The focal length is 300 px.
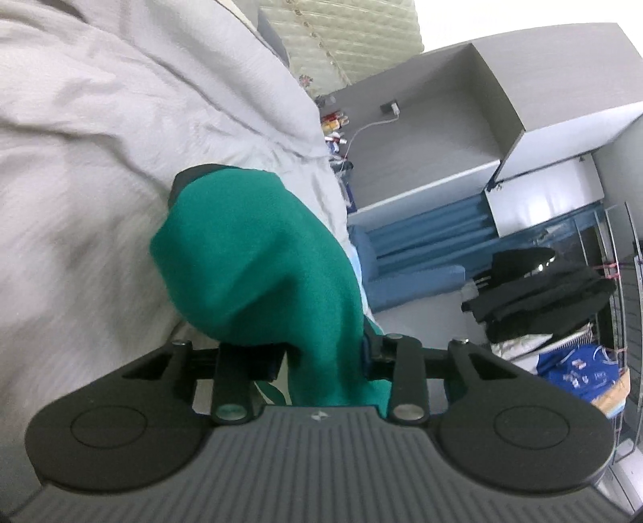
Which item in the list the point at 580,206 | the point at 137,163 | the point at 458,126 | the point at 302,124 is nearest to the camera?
the point at 137,163

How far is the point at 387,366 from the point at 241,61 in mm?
513

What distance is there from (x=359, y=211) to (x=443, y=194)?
22.57 inches

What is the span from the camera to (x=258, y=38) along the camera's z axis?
0.477 m

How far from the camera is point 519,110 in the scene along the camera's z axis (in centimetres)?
93.6

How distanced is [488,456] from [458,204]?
7.800 ft

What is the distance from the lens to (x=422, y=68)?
1.154 m

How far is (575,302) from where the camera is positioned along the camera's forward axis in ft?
3.528

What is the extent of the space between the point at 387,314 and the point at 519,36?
6.958 ft

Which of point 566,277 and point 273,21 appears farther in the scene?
point 566,277

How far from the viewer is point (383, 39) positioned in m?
0.897

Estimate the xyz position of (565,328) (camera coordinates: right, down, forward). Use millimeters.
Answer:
(1151, 360, 1056)

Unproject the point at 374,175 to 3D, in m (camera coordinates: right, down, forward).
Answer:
(0.271, -0.416, 1.560)

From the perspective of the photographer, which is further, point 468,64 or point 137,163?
point 468,64

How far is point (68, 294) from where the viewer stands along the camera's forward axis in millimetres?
166

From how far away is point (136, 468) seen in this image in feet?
0.118

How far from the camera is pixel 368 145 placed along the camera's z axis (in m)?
1.558

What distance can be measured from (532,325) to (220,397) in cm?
150.3

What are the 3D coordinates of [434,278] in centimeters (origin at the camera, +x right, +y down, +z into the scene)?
(60.7, 13.6, 157.4)

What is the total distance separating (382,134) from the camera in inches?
60.25

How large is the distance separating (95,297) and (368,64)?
3.971 feet

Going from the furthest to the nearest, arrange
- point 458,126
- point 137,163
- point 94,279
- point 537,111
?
point 458,126, point 537,111, point 137,163, point 94,279
